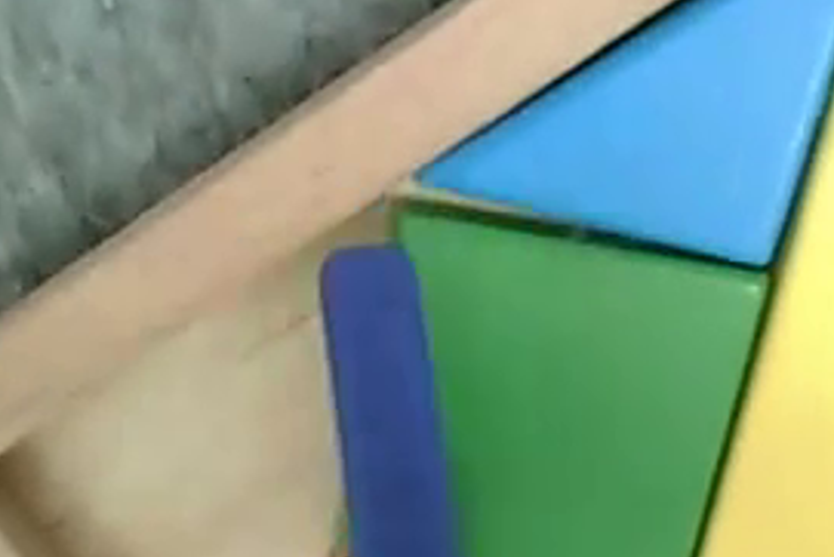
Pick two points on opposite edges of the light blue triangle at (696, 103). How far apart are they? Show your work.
True size ≈ 2.5 cm
Edges: (647, 27), (781, 233)
Size in pixels = sqrt((781 - 647)^2 + (233 - 27)^2) = 246 px
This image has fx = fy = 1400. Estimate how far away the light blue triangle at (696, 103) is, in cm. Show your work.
Distance from the camera = focal length * true size / size in pixels = 1400 * 2.5 / 246 = 14.2 cm
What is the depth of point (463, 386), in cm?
14.2
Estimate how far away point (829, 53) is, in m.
0.131
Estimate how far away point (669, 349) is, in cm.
14.3
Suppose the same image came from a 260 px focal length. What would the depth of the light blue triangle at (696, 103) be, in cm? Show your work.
Distance from the camera = focal length * true size / size in pixels = 260 * 2.5 / 246 = 2.6 cm
